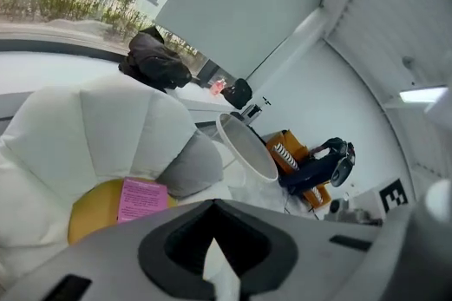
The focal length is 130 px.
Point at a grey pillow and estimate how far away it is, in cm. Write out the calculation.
Position in the image: (196, 168)
Edge pixels: (175, 196), (215, 146)
Apparent size = √((215 - 175)² + (196 - 146)²) = 64 px
Actual size ≈ 29.6 cm
Depth = focal length × actual size / apparent size = 130 × 29.6 / 64 = 60.1 cm
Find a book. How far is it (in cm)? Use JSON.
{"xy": [142, 198], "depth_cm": 39.1}
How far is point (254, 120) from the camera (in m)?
2.923
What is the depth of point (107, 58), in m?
0.539
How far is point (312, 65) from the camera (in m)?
2.168
